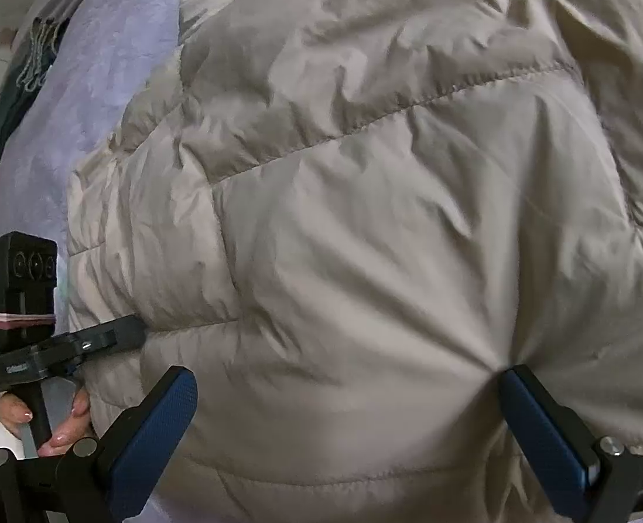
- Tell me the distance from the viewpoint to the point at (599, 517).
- 3.8 cm.
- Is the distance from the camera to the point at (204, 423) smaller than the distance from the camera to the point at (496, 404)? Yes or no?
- No.
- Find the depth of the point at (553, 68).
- 9.2 cm.
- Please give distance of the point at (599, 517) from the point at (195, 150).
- 19.4 cm.
